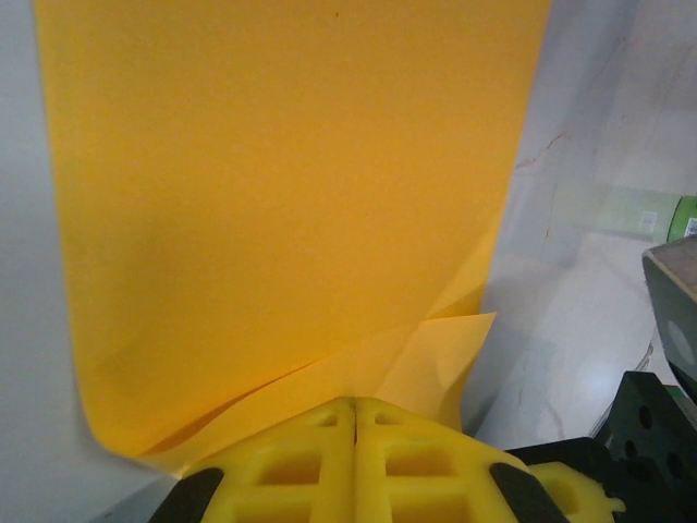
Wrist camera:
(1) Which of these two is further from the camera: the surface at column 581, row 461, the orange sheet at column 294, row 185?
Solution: The surface at column 581, row 461.
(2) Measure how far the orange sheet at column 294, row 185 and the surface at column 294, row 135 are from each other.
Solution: Around 0.3 inches.
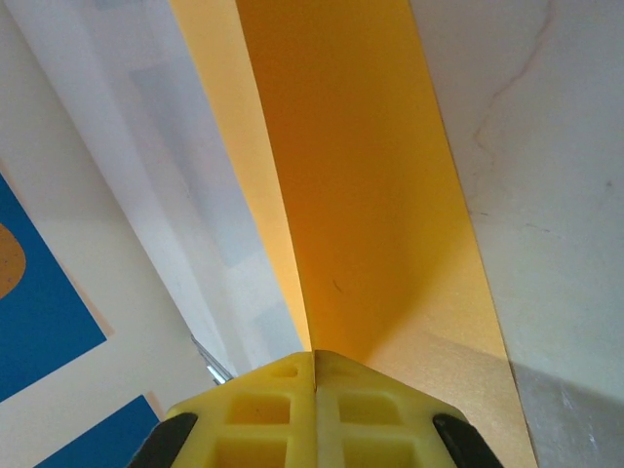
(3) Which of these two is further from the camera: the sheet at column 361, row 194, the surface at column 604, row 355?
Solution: The sheet at column 361, row 194.
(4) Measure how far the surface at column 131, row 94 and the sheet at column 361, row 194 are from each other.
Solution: Around 8.6 inches.
